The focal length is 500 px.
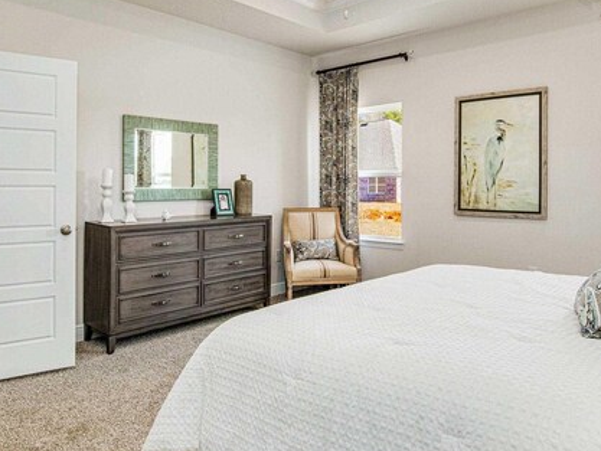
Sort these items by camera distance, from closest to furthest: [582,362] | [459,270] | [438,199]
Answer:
1. [582,362]
2. [459,270]
3. [438,199]

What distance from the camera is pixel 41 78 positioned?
3.17 meters

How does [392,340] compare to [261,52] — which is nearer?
[392,340]

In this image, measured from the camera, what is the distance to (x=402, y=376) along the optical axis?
4.68ft

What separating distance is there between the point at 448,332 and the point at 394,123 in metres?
3.79

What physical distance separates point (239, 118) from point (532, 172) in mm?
2807

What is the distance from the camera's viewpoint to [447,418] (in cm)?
129

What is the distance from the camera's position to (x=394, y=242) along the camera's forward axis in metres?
5.21

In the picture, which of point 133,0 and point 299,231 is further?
point 299,231

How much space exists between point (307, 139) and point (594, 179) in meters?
2.99

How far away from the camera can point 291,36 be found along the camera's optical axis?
5.02 m

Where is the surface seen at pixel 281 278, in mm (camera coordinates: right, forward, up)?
(-208, 5605, -583)

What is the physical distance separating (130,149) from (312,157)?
2.30 metres

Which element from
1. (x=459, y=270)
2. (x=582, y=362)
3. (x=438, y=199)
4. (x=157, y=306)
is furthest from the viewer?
(x=438, y=199)

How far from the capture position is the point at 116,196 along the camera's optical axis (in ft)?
13.6

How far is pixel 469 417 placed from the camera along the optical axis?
1.26m

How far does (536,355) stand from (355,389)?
0.57m

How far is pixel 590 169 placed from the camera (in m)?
3.96

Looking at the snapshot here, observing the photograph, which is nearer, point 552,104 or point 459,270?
point 459,270

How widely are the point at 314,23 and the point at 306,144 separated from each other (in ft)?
4.79

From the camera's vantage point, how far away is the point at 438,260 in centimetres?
486

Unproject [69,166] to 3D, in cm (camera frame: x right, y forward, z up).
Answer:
(-153, 330, 39)

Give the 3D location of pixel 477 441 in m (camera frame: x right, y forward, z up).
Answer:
(0.42, 1.22, -0.51)
